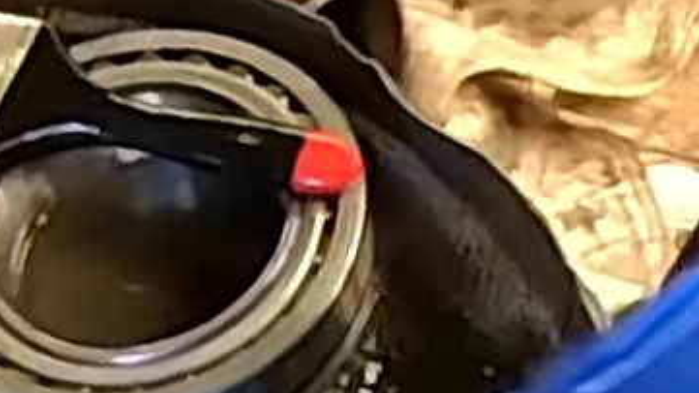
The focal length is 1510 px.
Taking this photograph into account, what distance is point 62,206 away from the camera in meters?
0.623

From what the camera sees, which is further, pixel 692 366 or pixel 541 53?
pixel 541 53

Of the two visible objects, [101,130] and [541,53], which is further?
[541,53]

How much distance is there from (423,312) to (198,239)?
0.397 feet

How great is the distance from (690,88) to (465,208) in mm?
474

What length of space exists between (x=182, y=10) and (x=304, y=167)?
4.49 inches

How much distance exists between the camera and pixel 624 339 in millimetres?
394

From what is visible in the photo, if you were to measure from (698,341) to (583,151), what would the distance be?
21.66 inches

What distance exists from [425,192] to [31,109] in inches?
5.96

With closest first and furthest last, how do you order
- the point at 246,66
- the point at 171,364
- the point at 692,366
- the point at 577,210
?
the point at 692,366
the point at 171,364
the point at 246,66
the point at 577,210

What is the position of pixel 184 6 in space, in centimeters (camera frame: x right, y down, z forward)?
(-6.7, -7.7, 61.5)

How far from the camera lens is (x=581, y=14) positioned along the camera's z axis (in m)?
0.936

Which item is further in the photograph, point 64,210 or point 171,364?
point 64,210

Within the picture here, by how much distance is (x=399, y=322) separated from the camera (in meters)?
0.558

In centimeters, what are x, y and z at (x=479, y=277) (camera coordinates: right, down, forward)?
(4.9, 3.1, 56.7)

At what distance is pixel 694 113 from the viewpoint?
1.008 metres

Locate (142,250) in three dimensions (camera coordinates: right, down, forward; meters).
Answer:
(-0.086, 0.022, 0.632)

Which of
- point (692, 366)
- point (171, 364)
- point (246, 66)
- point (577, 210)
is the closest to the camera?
point (692, 366)

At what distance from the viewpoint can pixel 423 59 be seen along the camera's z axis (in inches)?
34.35

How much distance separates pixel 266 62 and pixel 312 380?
124mm

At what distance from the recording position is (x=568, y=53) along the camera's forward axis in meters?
0.946

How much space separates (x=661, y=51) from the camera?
3.263ft

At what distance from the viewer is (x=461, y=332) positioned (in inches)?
21.94
